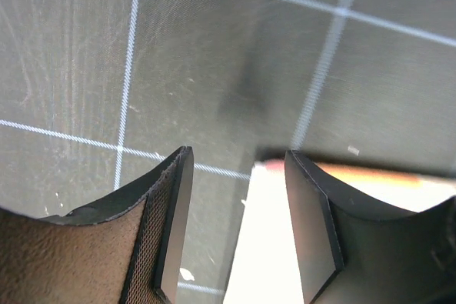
**Looking at this frame, should the TCP go left to align with the small white fleck at (x=187, y=275)?**
yep

**What's the z-distance of the small white fleck at (x=187, y=275) from the camera? Measure in inches. Digits only.**
9.0

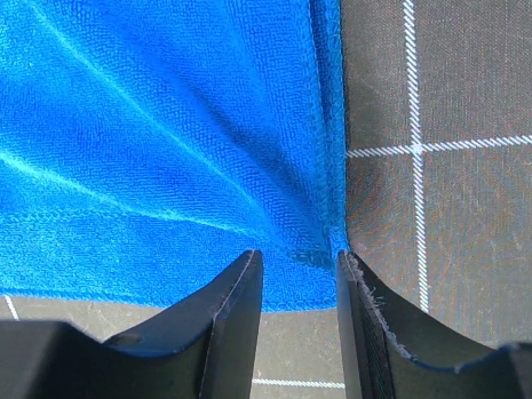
**Looking at this frame, should the TCP go left to align with the blue towel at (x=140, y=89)?**
yep

**What's the z-distance of the blue towel from the camera? Measure in inches. Digits only.**
6.3

